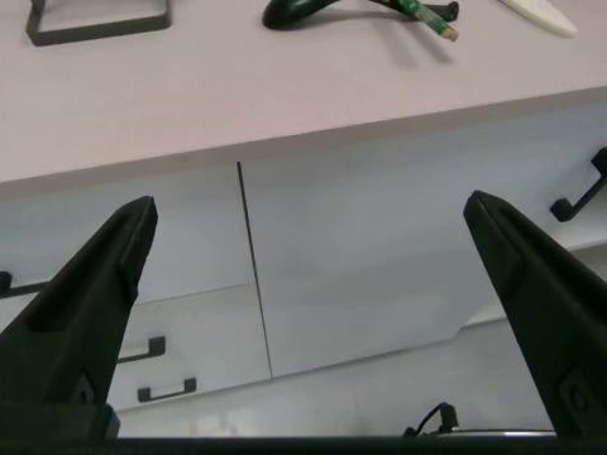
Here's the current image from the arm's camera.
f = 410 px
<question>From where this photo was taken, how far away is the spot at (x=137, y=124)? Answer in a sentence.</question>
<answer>The spot at (x=137, y=124) is at a depth of 10.5 inches.</answer>
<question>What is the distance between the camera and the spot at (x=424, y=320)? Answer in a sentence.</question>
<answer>The spot at (x=424, y=320) has a depth from the camera of 27.9 inches.</answer>
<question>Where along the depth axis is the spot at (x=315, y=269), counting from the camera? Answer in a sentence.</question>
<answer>From where the picture was taken, the spot at (x=315, y=269) is about 18.0 inches away.</answer>
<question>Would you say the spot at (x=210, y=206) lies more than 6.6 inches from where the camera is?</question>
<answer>yes</answer>
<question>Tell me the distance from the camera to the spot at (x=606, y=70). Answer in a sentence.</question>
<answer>The spot at (x=606, y=70) is at a depth of 11.9 inches.</answer>
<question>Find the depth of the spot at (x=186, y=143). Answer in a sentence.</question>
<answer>The spot at (x=186, y=143) appears at a camera distance of 10.1 inches.</answer>
